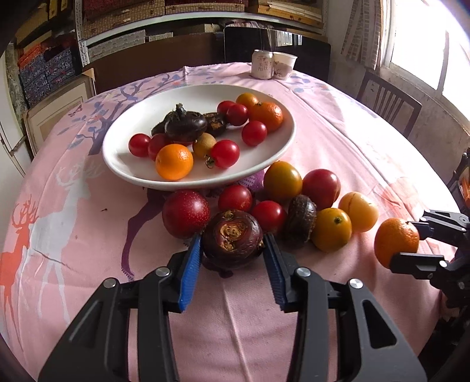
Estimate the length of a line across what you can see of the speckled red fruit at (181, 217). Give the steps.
Real span ≈ 3.8 cm
Endpoints: (169, 234), (199, 194)
Apparent span = √((199 − 169)² + (234 − 194)²) = 50 px
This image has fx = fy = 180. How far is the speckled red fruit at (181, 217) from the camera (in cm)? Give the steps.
Depth = focal length × real span ÷ apparent span = 180 × 3.8 ÷ 50 = 13.7 cm
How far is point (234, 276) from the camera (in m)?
0.128
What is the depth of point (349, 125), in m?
0.288
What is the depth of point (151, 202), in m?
0.169
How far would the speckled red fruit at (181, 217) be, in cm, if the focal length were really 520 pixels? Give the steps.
Depth = focal length × real span ÷ apparent span = 520 × 3.8 ÷ 50 = 39.5 cm
